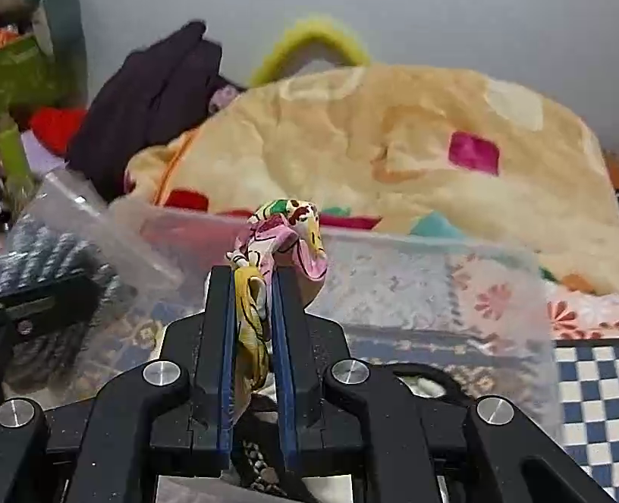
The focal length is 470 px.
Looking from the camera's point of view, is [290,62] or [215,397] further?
[290,62]

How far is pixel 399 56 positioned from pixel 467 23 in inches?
10.23

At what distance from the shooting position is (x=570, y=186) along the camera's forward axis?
65.1 centimetres

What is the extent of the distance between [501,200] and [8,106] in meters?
1.497

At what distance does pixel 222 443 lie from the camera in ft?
0.239

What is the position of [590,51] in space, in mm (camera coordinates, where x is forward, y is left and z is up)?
(1288, -988, 615)

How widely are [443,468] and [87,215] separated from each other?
154mm

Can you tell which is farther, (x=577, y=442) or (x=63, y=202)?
(x=577, y=442)

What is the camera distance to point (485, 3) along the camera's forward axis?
1.268m

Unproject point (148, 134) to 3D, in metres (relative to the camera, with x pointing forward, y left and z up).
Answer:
(0.780, 0.285, 0.204)

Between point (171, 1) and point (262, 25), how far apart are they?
1.134 ft

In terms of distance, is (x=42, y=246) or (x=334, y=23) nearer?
(x=42, y=246)

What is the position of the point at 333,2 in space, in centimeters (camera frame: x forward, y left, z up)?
(135.1, -9.5, 78.5)

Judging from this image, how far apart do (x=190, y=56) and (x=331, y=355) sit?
931 mm

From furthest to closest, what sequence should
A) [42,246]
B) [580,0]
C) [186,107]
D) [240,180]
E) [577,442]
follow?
[580,0] > [186,107] > [240,180] > [577,442] > [42,246]

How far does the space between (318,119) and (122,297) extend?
64.1cm

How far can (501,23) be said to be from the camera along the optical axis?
1.299 meters

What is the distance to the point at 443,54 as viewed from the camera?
1402 millimetres

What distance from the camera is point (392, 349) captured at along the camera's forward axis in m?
0.286

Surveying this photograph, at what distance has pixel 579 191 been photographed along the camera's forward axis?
0.645m

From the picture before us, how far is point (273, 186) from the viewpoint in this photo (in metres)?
0.698

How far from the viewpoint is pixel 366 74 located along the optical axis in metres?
0.775

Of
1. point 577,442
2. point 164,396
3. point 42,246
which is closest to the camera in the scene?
point 164,396
